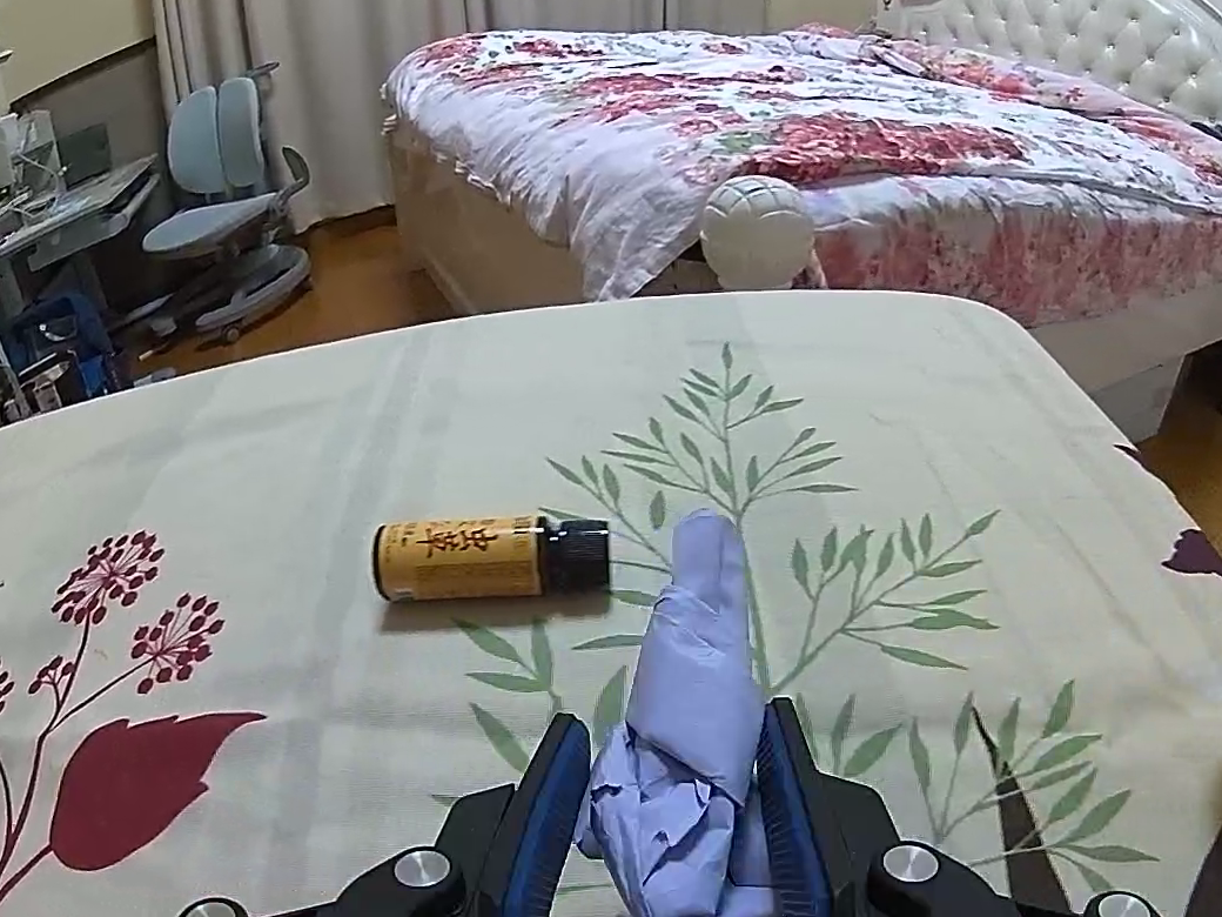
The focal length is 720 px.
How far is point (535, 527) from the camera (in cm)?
20.6
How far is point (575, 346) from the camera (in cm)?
33.2
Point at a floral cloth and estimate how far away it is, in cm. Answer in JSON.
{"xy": [189, 493], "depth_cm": 26.3}
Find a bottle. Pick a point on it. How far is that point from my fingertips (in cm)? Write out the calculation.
Where the fingertips would meet: at (663, 740), depth ≈ 13.1 cm
Bottle: at (485, 560), depth ≈ 20.2 cm
Forward = object depth - fingertip depth = 20.2 - 13.1 = 7.1 cm
Right of the fingertips ≈ -5.1 cm
Down from the fingertips ≈ -3.3 cm
Straight-line distance = √(forward² + right² + down²) = √(7.1² + (-5.1)² + (-3.3)²) = 9.3 cm
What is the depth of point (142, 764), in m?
0.167
